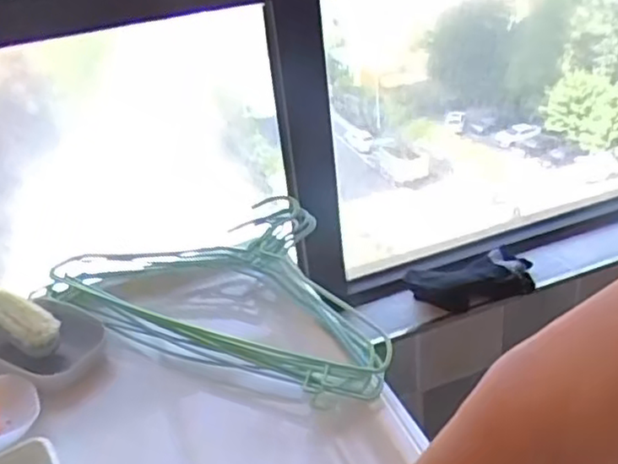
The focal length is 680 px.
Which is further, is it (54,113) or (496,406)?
(54,113)

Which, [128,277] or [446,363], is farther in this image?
[446,363]

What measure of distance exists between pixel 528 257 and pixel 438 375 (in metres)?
0.240

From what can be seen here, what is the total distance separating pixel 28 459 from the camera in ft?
1.754

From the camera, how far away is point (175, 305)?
30.10 inches

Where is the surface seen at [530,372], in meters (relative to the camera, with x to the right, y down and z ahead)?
(0.094, 0.059, 0.281)

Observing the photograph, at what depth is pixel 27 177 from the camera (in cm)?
84.0

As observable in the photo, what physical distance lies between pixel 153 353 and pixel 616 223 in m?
0.822

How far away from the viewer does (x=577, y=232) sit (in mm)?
1113

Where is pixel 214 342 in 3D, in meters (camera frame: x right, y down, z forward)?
(-0.084, 0.100, 0.613)

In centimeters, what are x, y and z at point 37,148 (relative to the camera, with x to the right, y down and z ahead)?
(-32.4, -10.0, 83.0)

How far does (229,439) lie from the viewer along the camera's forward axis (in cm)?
56.5

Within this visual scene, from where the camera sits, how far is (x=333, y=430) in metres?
0.535

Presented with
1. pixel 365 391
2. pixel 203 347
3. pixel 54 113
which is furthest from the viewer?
pixel 54 113

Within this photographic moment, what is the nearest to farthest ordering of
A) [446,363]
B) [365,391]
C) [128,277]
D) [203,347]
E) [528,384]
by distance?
1. [528,384]
2. [365,391]
3. [203,347]
4. [128,277]
5. [446,363]

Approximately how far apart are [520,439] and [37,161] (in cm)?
71.6

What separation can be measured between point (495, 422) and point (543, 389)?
26 millimetres

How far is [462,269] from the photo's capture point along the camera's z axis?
1.029 meters

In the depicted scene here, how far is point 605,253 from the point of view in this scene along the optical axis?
1066 mm

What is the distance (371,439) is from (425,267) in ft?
1.777

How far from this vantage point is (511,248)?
108.2cm

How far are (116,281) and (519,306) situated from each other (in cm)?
58.8

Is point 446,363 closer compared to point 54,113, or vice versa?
point 54,113
